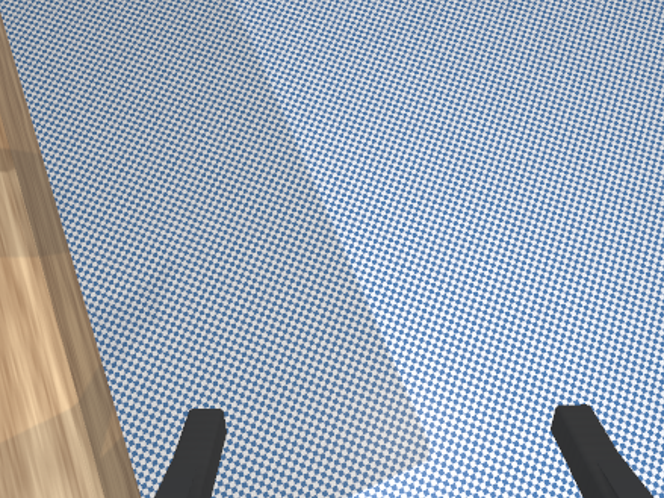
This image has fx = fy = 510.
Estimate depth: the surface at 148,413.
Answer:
89.1 cm
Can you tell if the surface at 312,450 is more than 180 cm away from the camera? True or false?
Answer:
false
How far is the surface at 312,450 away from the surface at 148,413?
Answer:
28.9 cm
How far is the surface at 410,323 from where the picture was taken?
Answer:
92.8 cm
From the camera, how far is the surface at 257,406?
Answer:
89.2 cm
